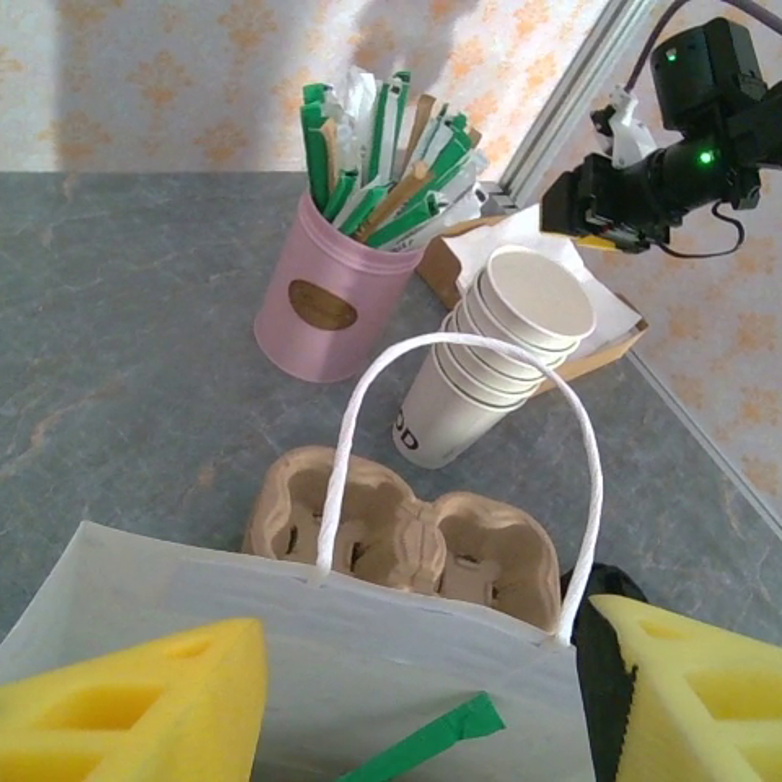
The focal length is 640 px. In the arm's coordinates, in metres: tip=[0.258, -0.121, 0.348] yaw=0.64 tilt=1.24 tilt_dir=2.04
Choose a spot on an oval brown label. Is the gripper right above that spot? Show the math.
Oval brown label: at (325, 310)
Going straight down, the gripper lands: below the image
Offset right in the image ≈ 0.034 m
Offset up in the image ≈ 0.349 m
Image right, in the arm's axes = (cos(yaw), sin(yaw)) = (cos(0.64), sin(0.64)) = (0.802, 0.597)
Image up, in the arm's axes = (-sin(yaw), cos(yaw)) = (-0.597, 0.802)
Move = offset right * image right + offset up * image up = 0.034 * (0.802, 0.597) + 0.349 * (-0.597, 0.802) = (-0.181, 0.300) m
New position = tip + move = (0.258, -0.121) + (-0.181, 0.300) = (0.077, 0.179) m
Length of the move = sqrt((-0.181)^2 + 0.300^2) = 0.350 m
Lined up (within 0.02 m)? 0.350 >= 0.02, so no
